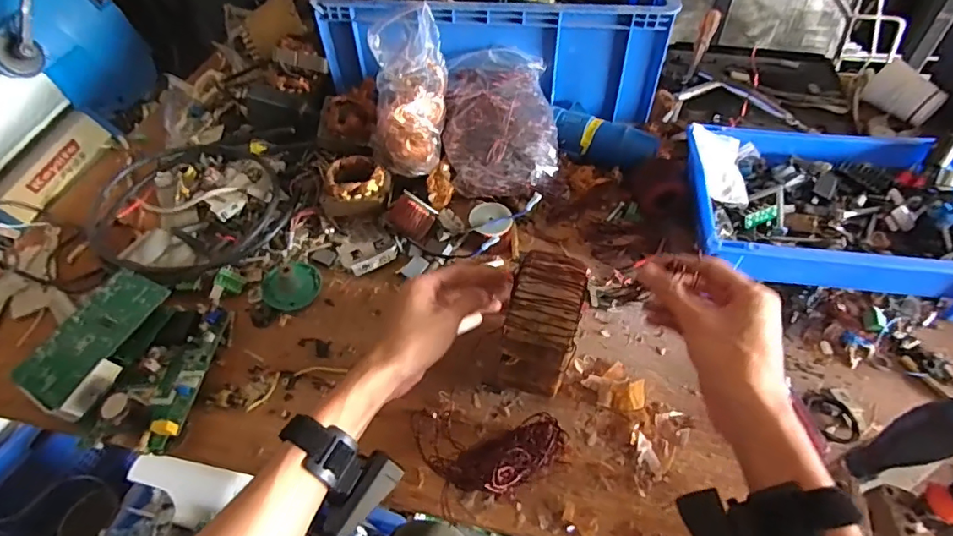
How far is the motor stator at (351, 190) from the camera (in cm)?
67.5
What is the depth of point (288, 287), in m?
0.59
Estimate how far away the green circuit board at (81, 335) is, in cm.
54.9
